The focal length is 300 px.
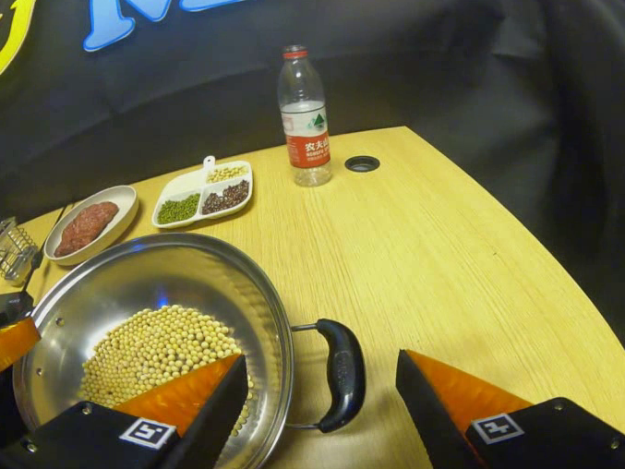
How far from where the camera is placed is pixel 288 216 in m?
0.38

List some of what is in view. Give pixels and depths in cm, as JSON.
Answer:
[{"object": "pot", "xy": [159, 271], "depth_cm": 26.5}]

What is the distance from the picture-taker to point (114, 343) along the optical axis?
0.757 ft

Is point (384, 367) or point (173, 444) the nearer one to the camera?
point (173, 444)

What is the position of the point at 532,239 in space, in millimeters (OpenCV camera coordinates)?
(243, 6, 262)

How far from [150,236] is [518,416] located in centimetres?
31.3

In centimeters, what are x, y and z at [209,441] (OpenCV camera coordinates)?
(-3.8, 8.5, 7.8)

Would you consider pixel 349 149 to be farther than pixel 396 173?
Yes

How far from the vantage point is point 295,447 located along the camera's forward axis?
151mm

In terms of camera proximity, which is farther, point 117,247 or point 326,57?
point 326,57

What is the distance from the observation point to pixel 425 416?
0.302ft

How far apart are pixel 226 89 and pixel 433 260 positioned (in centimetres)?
47.2

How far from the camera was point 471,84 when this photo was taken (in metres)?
0.47

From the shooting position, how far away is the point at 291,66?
1.052 feet

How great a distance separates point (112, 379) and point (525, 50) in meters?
0.83

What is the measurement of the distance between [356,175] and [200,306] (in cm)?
30.2

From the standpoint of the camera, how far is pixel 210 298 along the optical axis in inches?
9.84

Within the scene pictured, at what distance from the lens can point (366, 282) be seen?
0.867 ft
